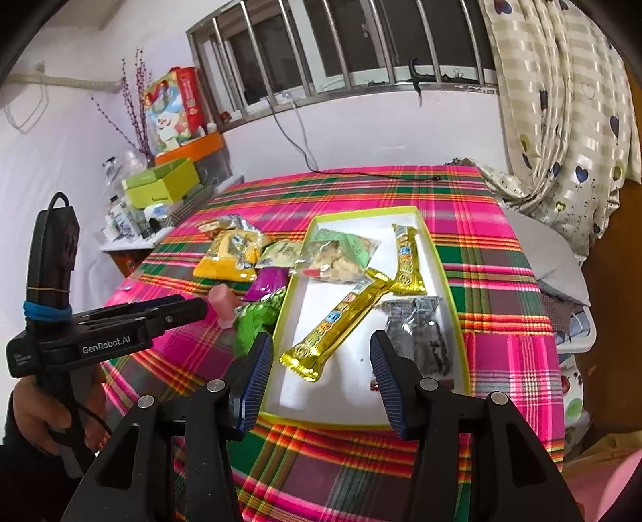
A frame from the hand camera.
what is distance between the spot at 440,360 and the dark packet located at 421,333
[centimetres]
2.8 centimetres
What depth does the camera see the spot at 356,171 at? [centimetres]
59.5 centimetres
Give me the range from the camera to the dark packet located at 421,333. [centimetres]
18.4 centimetres
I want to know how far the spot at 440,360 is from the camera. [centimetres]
17.2 centimetres
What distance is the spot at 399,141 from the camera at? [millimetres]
667 millimetres
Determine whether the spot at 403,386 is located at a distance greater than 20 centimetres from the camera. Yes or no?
No
